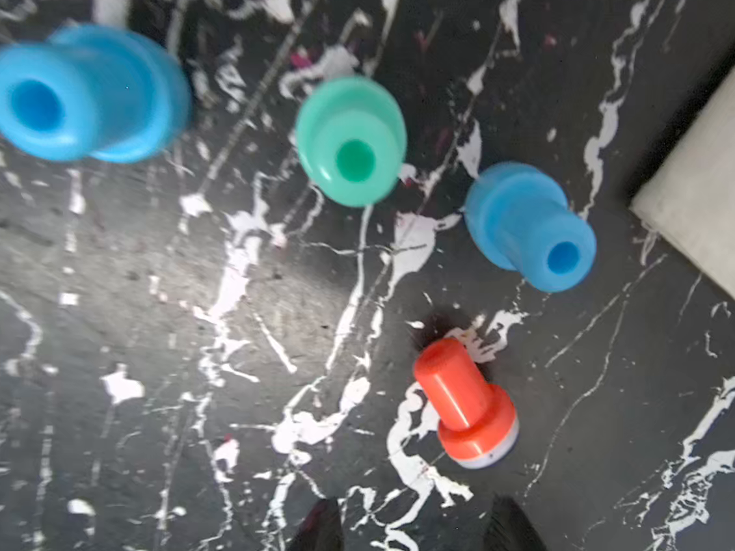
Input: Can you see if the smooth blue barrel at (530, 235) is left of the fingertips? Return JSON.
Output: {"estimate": false}
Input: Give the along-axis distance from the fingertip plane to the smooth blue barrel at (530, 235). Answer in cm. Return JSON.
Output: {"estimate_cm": 2.9}
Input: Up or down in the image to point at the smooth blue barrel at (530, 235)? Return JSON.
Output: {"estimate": "up"}
